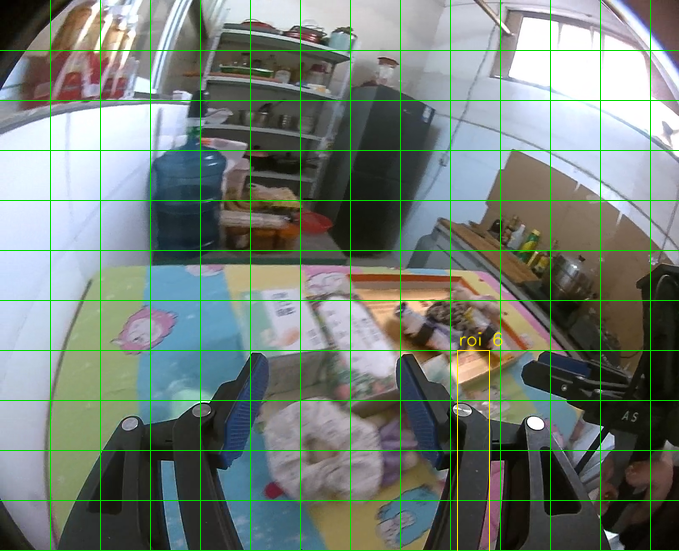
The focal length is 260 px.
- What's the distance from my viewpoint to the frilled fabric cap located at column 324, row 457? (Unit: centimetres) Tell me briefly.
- Estimated at 18.1 cm.
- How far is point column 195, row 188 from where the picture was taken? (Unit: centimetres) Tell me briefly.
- About 75.1 cm from the camera.
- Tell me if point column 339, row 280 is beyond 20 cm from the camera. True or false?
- true
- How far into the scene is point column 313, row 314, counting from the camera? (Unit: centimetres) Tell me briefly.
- Depth: 28.6 cm.
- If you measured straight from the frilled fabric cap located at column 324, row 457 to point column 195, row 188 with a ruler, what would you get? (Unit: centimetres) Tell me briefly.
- That's roughly 87.9 cm.
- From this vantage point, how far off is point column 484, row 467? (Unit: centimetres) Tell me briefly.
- Approximately 4.9 cm.
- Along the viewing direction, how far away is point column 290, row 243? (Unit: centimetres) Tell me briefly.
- Point column 290, row 243 sits about 104.3 cm away.
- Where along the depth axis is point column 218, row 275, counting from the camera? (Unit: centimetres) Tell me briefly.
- I'd estimate 37.6 cm.
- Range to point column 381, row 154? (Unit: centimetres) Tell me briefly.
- About 182.8 cm.
